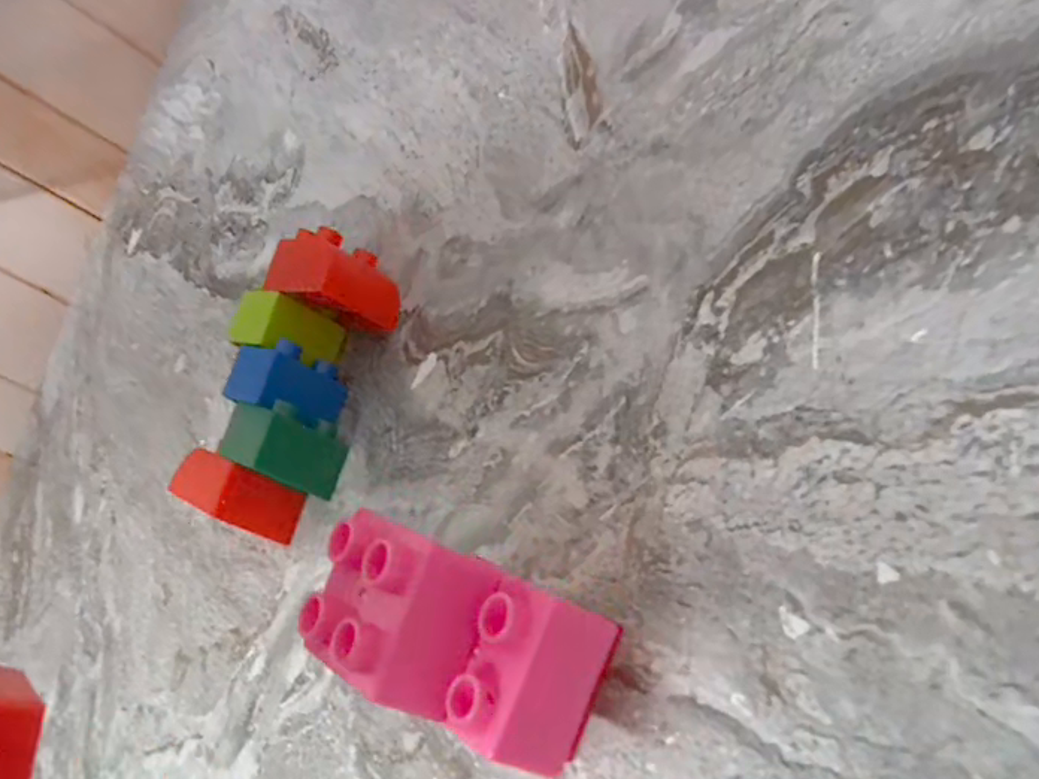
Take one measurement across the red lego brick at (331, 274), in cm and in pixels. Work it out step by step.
Real size ≈ 5.2 cm
Endpoints: (277, 249), (401, 308)
Apparent size = √((401 - 277)² + (308 - 249)²) = 137 px
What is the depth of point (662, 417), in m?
0.240
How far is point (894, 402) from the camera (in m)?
0.193
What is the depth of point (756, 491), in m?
0.211
